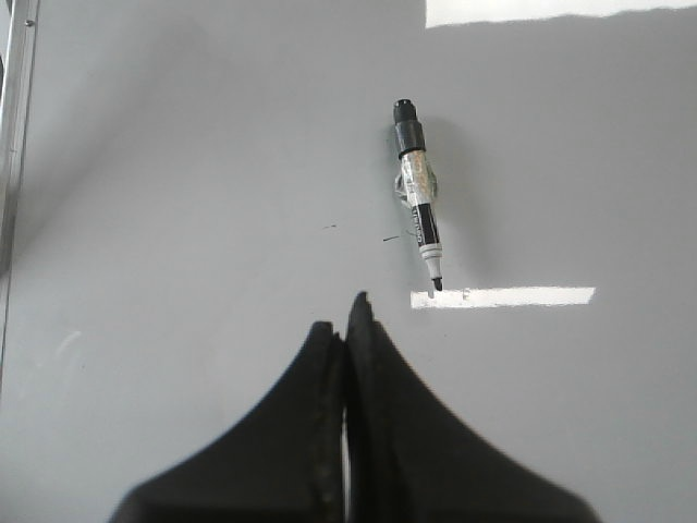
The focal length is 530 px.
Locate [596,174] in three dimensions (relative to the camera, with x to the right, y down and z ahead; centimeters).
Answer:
(17.5, -4.4, 38.1)

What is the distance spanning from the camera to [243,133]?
401 millimetres

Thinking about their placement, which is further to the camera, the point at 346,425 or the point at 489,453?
the point at 346,425

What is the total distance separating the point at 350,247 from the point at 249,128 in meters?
0.119

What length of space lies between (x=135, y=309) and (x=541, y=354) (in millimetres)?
280

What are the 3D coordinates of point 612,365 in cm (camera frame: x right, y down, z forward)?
(17.2, 8.4, 35.3)

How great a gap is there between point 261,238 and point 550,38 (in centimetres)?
26.1

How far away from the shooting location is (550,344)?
0.358m

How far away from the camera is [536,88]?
1.301 ft

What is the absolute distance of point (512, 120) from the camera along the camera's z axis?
39.3 cm

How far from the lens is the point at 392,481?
2.66 inches

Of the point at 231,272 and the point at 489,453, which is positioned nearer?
the point at 489,453

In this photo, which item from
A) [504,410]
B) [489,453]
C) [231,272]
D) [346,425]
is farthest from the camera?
[231,272]

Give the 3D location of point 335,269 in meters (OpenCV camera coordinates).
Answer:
(-0.010, 0.023, 0.377)

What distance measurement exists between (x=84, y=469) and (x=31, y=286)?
132 millimetres

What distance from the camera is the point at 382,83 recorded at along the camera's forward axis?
1.326 ft

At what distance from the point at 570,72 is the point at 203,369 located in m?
0.340

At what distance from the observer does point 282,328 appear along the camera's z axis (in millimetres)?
370

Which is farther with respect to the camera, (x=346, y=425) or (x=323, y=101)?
(x=323, y=101)

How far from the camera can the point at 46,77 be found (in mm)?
416

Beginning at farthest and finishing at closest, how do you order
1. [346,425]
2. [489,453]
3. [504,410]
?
[504,410]
[346,425]
[489,453]

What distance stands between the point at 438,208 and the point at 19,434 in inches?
12.86

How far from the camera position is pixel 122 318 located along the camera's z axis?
14.83 inches
